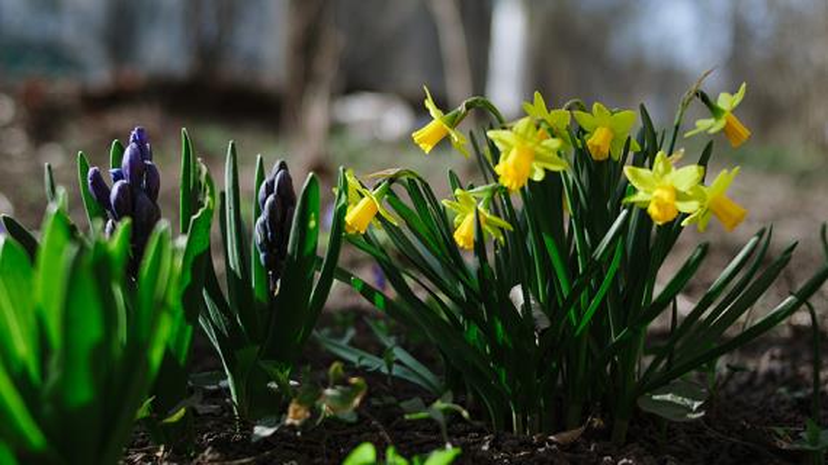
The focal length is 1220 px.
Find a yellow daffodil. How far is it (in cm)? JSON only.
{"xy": [525, 153], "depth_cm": 75.2}
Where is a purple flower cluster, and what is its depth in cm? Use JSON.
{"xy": [131, 192], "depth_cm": 78.7}
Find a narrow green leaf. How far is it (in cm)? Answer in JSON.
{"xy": [253, 250], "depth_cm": 82.6}
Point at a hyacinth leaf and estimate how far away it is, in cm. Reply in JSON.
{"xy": [237, 249], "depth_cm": 82.2}
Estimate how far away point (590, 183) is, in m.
0.832
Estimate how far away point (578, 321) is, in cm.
81.6
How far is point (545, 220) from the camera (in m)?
0.819
